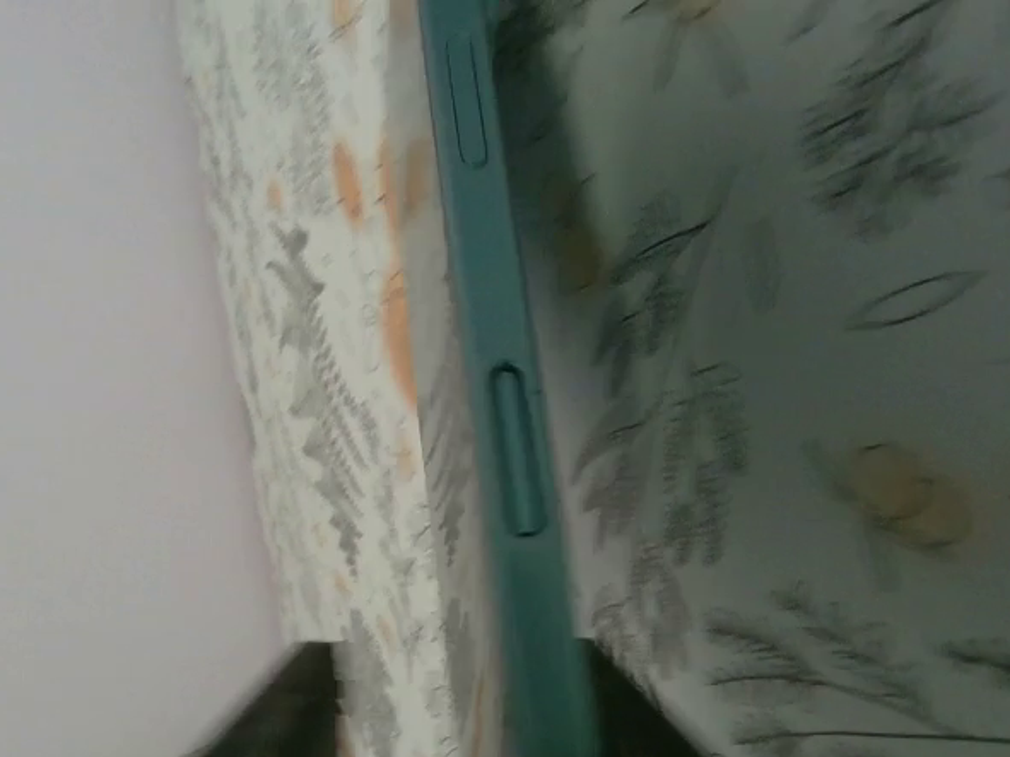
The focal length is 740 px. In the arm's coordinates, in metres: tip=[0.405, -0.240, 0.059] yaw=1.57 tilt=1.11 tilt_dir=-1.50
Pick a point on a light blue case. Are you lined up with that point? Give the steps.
Light blue case: at (549, 684)
Where the gripper would land, going straight down: (726, 562)
Error right in the image ~ 0.016 m (as if seen from straight overhead; perspective puts the point's pixel left of the landing spot)
Error up in the image ~ 0.014 m (as if seen from straight overhead; perspective puts the point's pixel below the landing spot)
Image right, in the arm's axes = (cos(yaw), sin(yaw)) = (cos(1.57), sin(1.57)) = (0.001, 1.000)
Image up, in the arm's axes = (-sin(yaw), cos(yaw)) = (-1.000, 0.001)
Move = error right * image right + error up * image up = 0.016 * (0.001, 1.000) + 0.014 * (-1.000, 0.001) = (-0.014, 0.016) m
Goal = tip + move = (0.405, -0.240) + (-0.014, 0.016) = (0.391, -0.224) m
Length of the move = sqrt((-0.014)**2 + 0.016**2) = 0.021 m
Lined up (within 0.02 m)? 0.021 >= 0.02, so no
